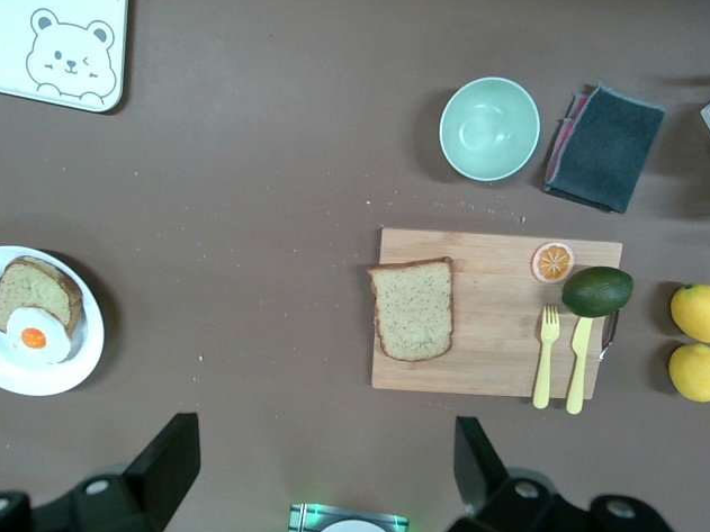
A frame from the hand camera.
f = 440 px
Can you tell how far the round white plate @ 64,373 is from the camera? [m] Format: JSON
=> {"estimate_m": 0.639}
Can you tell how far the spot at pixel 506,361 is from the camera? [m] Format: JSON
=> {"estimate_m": 0.627}
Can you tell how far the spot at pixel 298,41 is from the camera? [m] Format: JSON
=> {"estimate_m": 0.553}
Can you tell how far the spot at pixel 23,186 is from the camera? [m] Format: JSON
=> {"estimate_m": 0.605}
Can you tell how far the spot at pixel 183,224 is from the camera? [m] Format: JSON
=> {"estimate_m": 0.611}
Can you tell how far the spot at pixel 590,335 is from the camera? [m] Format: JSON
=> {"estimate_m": 0.611}
